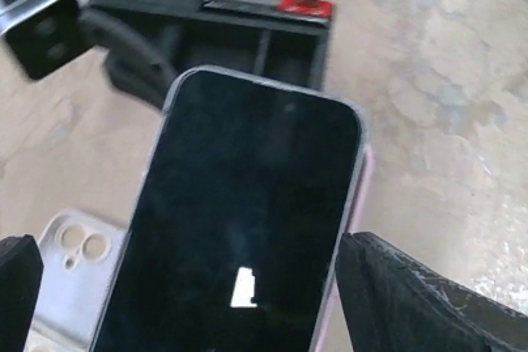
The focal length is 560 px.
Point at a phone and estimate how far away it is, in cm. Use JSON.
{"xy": [209, 331], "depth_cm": 17.6}
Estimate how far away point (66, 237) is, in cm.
37.5
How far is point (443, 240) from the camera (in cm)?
35.1
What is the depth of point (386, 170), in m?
0.375
